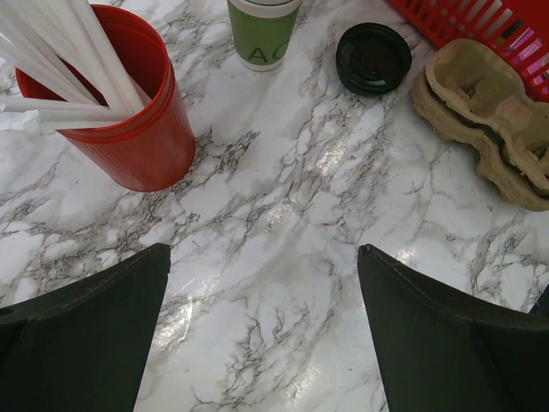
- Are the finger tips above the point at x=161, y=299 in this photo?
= yes
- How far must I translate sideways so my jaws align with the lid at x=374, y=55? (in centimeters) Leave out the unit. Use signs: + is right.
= 13.1
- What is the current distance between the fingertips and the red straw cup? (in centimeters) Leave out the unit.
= 18.4
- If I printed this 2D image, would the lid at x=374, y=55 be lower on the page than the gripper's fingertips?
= no
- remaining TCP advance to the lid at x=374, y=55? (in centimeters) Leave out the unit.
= 34.1
